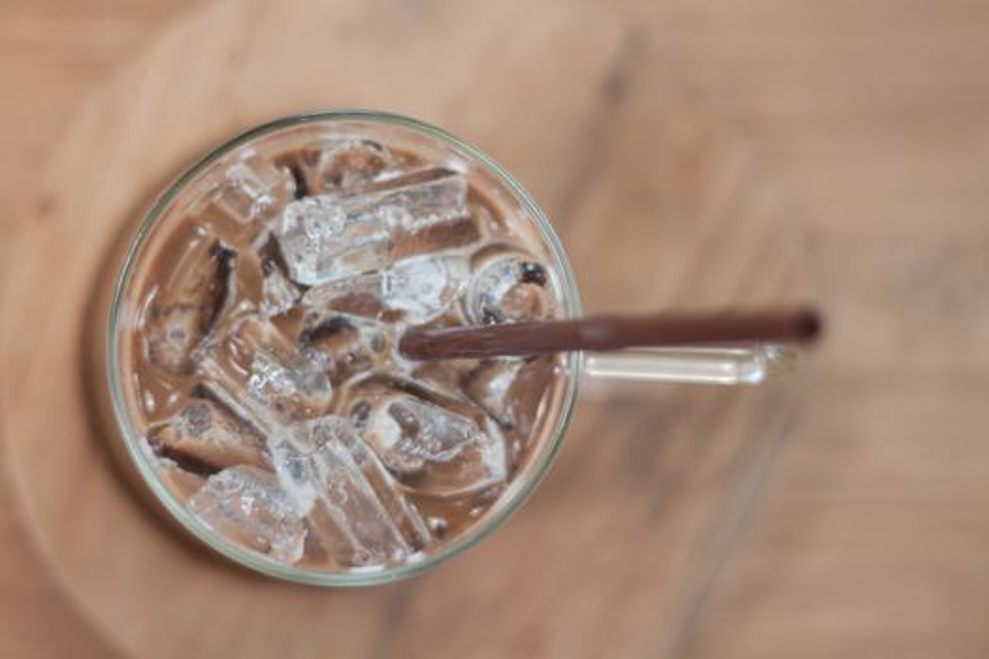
What's the distance to the ice cube seen at (396, 289) from the camera position in m? A rough figure will do. Answer in JSON.
Answer: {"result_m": 0.35}
What's farther from the viewpoint: the brown drinking straw seen at (611, 332) or the clear glass cup seen at (560, 400)? Answer in JSON.
Answer: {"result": "clear glass cup"}
What depth would a depth sensor at the camera report for the glass cup handle seen at (694, 364) in m? A rough figure will do. Answer in JSON.
Answer: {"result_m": 0.36}
Distance from camera to the glass rim seen at (502, 501): does it exceed 0.58 m? Answer in JSON.
Answer: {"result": false}
The brown drinking straw seen at (611, 332) from the glass of iced coffee seen at (324, 360), distance in m? A rough figure will do. Answer in JSON.
Answer: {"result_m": 0.08}
Give me the range from the camera to the point at (652, 505). (in m) A rough figure will do. Answer in JSON.
Answer: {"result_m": 0.38}
the depth at the glass of iced coffee seen at (324, 360) in m? A rough figure will do. Answer in JSON.
Answer: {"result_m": 0.35}
